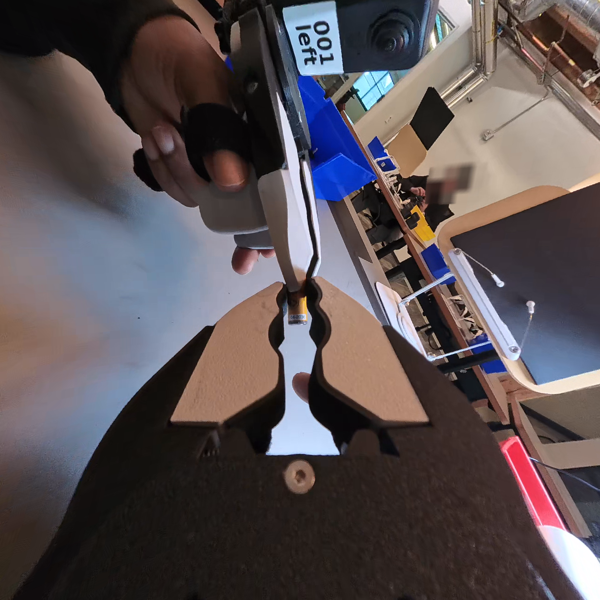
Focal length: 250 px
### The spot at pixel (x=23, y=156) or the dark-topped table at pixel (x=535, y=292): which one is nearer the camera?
spot at pixel (x=23, y=156)

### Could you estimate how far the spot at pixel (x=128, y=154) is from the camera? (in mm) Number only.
201

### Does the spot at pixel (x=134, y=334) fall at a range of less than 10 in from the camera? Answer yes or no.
yes

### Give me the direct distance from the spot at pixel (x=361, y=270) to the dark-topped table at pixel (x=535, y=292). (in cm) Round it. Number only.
29

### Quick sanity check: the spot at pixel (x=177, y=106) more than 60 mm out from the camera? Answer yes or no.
yes

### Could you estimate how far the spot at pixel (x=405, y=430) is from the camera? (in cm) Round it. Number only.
6

